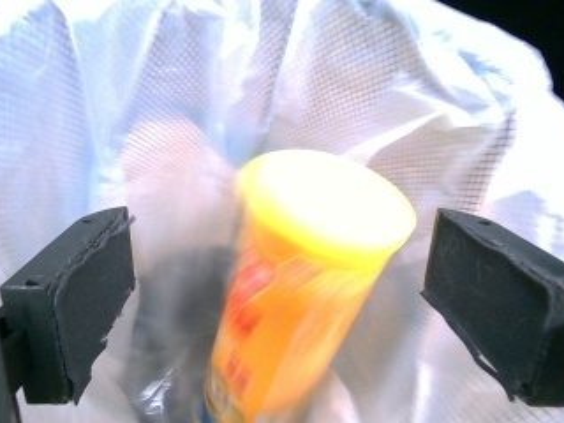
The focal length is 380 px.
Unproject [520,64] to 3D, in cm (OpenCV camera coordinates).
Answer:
(9.7, -6.0, 16.5)

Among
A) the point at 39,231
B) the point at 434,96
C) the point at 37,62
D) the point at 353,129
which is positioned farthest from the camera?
the point at 353,129

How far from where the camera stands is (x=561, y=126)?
6.14 inches

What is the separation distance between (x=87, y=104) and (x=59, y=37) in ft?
0.100

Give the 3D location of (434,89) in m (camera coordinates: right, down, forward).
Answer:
(0.068, -0.055, 0.178)

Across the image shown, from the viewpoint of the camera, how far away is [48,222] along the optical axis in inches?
6.35

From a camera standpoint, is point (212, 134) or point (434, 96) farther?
point (212, 134)

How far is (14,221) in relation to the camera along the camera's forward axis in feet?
0.467

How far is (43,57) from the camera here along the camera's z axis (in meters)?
0.137

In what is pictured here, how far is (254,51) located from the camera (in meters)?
0.189

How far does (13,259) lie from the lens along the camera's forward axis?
0.139 metres

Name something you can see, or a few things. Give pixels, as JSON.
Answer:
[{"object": "can", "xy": [298, 291]}]

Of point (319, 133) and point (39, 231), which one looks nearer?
point (39, 231)

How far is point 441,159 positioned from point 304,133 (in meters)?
0.069

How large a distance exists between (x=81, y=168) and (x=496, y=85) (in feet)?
0.615

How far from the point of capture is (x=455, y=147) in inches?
6.95

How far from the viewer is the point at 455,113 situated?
172mm

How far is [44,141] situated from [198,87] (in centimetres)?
7.7
